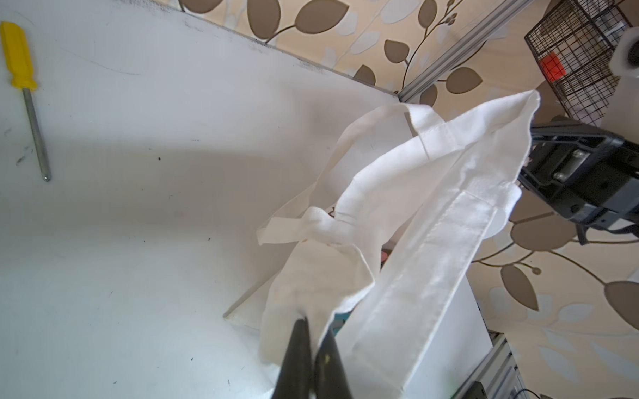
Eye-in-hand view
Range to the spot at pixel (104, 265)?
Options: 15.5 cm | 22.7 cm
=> 22.7 cm
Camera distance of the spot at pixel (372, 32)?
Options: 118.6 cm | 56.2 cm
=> 56.2 cm
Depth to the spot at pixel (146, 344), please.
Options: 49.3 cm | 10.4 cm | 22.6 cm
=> 22.6 cm
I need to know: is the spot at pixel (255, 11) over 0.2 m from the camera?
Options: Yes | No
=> Yes
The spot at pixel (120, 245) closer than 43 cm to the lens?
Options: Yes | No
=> Yes
